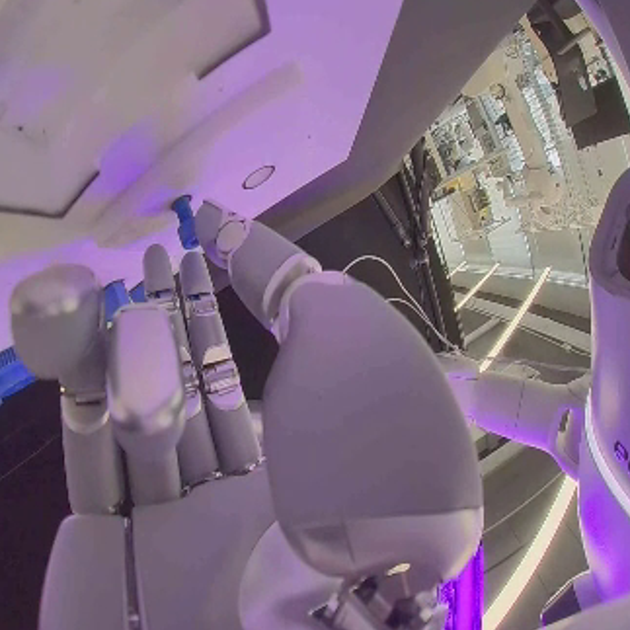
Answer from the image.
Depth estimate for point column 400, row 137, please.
280 mm
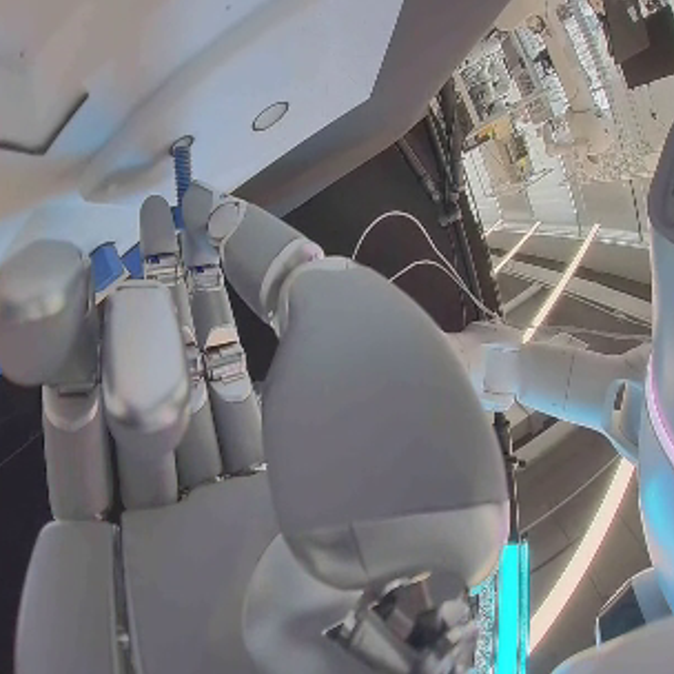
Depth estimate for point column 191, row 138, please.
106 mm
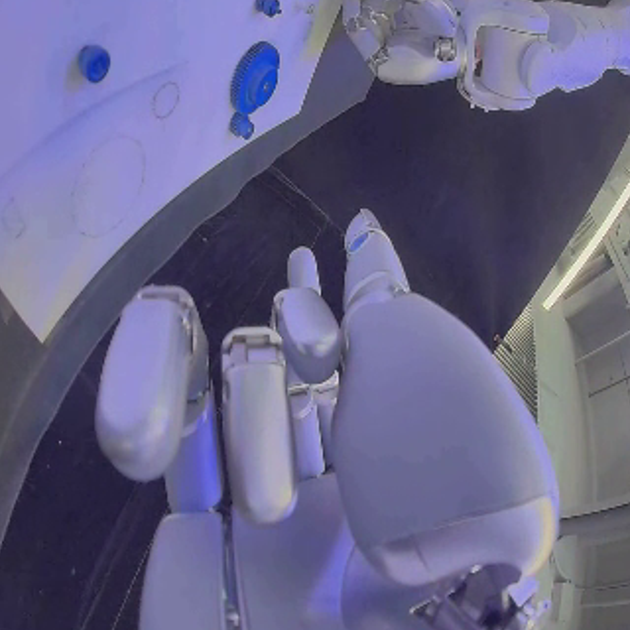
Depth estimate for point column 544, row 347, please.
1581 mm
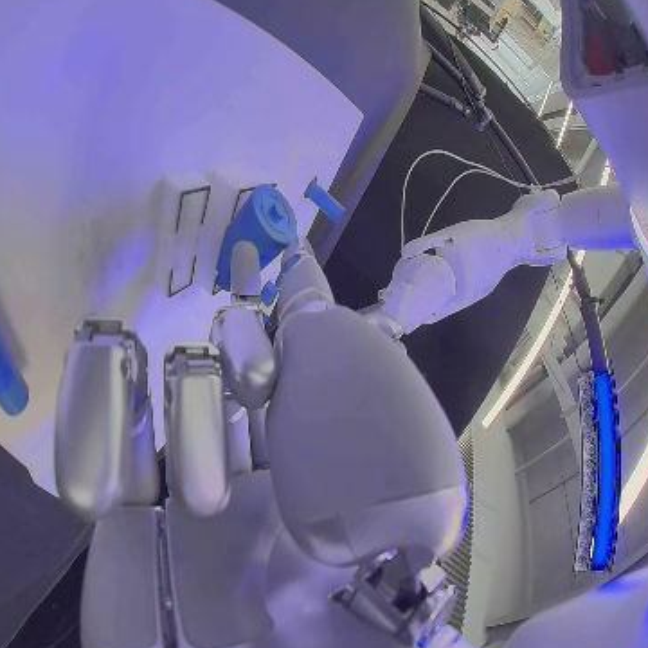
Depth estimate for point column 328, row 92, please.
165 mm
